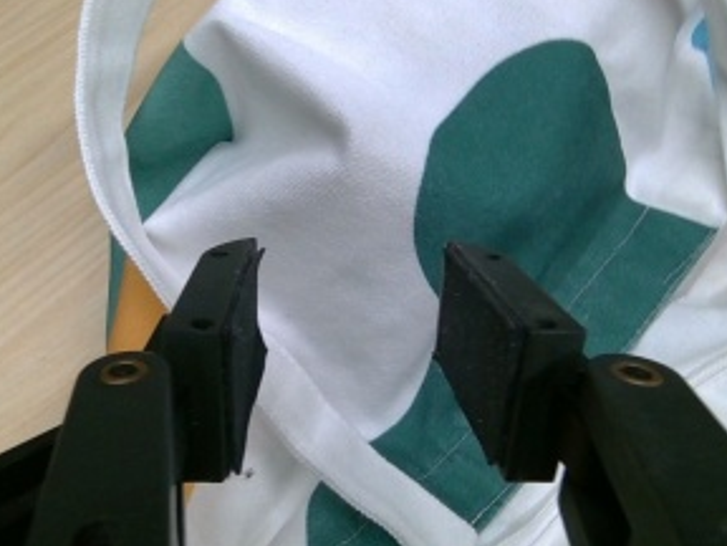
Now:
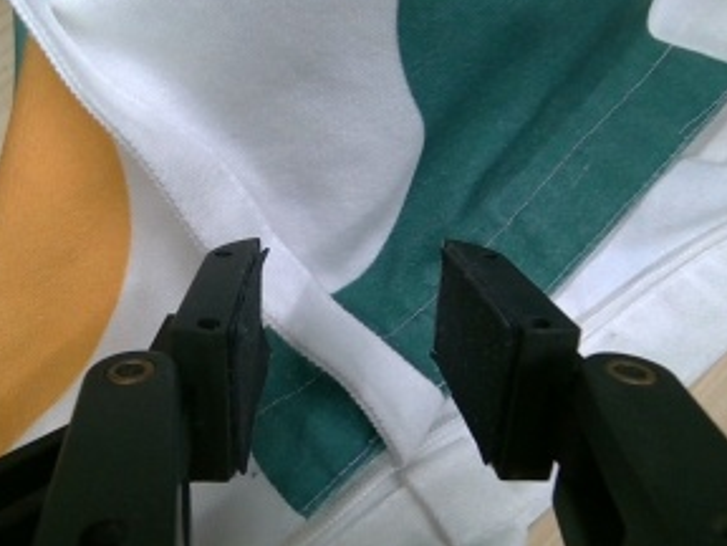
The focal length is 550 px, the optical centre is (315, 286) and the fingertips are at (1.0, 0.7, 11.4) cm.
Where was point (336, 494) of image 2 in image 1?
out of view
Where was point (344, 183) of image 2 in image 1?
[380, 352]
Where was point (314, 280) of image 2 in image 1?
[353, 428]
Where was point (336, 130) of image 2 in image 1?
[372, 313]
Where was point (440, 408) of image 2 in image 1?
[475, 543]
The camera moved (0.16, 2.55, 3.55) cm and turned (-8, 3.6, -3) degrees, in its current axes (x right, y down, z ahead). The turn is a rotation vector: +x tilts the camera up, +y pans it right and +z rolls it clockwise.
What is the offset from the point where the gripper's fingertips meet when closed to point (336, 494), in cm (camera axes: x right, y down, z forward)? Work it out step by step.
In image 1: out of view, so can't triangulate
Depth ≈ 13.5 cm
Right of the camera = (x - centre x) · depth / focal length = (336 - 315) · 13.5 / 550 = 0.5 cm
Down from the camera = (y - centre y) · depth / focal length = (494 - 286) · 13.5 / 550 = 5.1 cm
From the fingertips = (right, down, depth) - fingertips = (0.5, 5.1, 13.5) - (1.0, 0.7, 11.4) = (-0.5, 4.4, 2.1) cm
Between the fingers? no
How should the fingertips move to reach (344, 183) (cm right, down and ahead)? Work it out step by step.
In image 1: (380, 352)
Lens distortion: small
With the camera's turn undone = (380, 352) rotated by (8, -3.6, 3) degrees = (343, 277)
Disparity in y = 277 - 183 = 94 px
Pixels from centre = 277 - 286 = -9 px
Depth = (focal length · move down - pixels from centre · move ahead) / disparity = (550 · 2.55 - (-9) · 3.55) / 94 = (1402.5 - (-31.95)) / 94 = 1434.45 / 94 = 15.3 cm
Right of the camera = (x - centre x) · depth / focal length = (344 - 315) · 15.3 / 550 = 0.8 cm
Down from the camera = (y - centre y) · depth / focal length = (183 - 286) · 15.3 / 550 = -2.9 cm
From the fingertips = (right, down, depth) - fingertips = (0.8, -2.9, 15.3) - (1.0, 0.7, 11.4) = (-0.2, -3.6, 3.9) cm
Between the fingers? no
